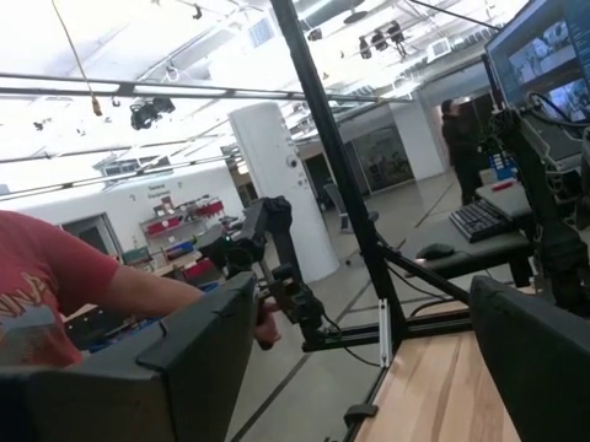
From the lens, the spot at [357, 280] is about 4.1 m away.
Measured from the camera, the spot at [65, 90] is 2.6 m away.
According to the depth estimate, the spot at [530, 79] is 1.2 m from the camera.
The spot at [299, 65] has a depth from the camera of 0.8 m.
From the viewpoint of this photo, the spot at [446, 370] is 0.7 m away.
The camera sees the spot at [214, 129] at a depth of 5.5 m.
